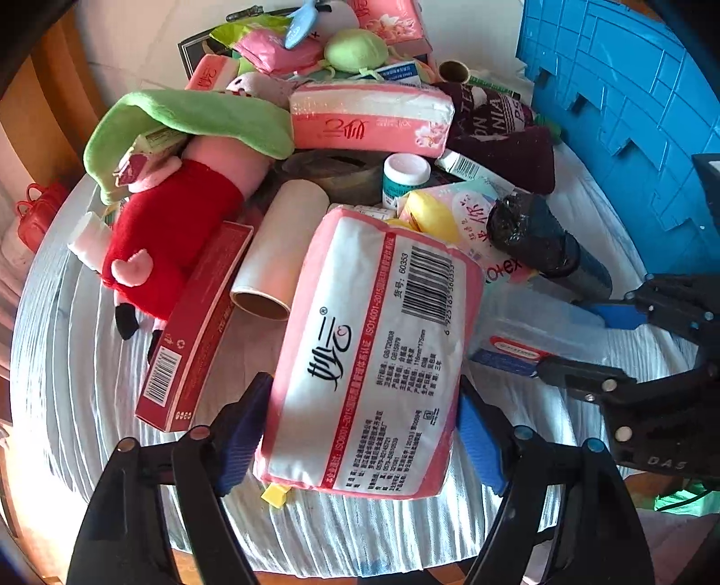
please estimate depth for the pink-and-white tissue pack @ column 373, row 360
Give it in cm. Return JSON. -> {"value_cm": 9.4}
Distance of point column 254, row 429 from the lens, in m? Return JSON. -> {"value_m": 0.086}
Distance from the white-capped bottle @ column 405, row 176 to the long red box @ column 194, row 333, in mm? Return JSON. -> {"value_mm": 172}
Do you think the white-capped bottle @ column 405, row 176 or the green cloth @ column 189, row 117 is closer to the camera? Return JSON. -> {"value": "green cloth"}
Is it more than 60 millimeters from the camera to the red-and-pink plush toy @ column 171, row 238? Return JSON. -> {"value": true}
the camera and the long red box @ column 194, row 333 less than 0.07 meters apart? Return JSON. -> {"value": false}
